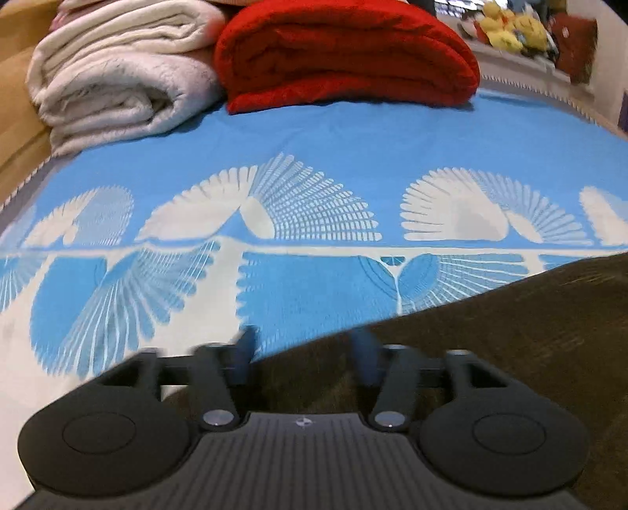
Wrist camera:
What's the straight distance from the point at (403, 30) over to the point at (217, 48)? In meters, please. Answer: 0.357
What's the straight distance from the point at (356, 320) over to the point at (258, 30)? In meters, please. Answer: 0.517
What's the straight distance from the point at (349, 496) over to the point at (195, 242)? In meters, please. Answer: 0.272
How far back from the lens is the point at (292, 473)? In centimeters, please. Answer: 4.4
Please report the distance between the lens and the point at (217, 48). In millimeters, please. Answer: 438
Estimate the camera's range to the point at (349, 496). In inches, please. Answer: 1.5
